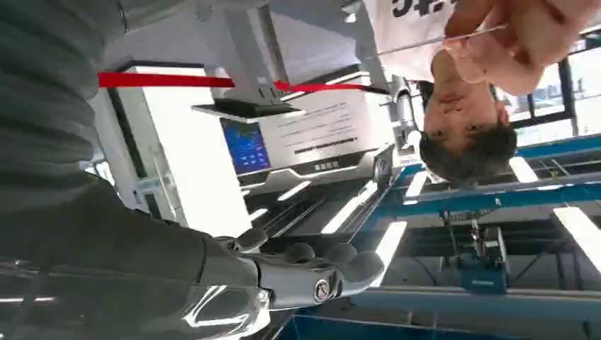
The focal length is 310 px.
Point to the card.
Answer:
(435, 41)

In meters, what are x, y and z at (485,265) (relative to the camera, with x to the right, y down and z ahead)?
(1.209, 0.613, 1.988)

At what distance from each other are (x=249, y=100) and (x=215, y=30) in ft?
1.147

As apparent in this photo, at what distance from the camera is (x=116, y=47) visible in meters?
2.731

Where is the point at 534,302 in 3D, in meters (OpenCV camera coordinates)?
(1.578, 0.885, 2.054)

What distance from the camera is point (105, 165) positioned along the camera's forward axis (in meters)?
3.735

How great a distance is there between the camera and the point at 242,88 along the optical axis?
1369mm

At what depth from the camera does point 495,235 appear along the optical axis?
1.936 meters

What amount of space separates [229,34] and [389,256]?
2681 mm

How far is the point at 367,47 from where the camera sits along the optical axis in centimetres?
339.1

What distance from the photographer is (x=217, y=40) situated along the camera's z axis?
1.364 meters

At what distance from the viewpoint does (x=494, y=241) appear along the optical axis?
193.5 centimetres

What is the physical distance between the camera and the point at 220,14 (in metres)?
1.327
